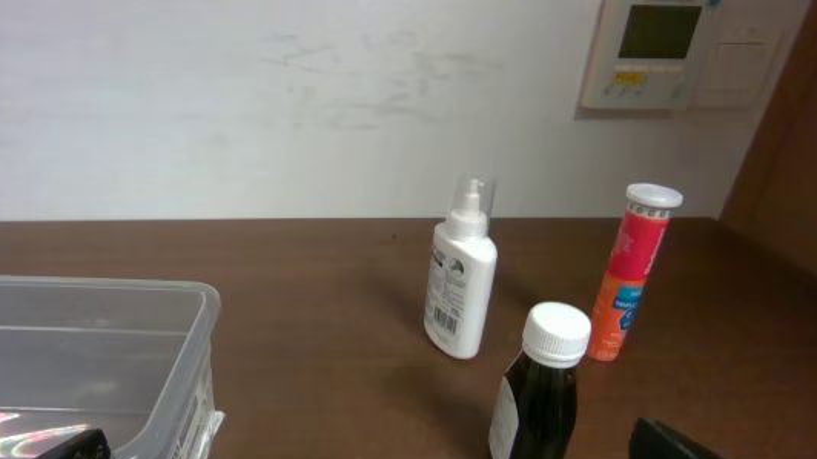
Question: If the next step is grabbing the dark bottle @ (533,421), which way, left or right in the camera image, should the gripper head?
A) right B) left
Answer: A

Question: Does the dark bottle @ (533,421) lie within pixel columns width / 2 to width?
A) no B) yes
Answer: B

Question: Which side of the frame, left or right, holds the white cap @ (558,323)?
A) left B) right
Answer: B

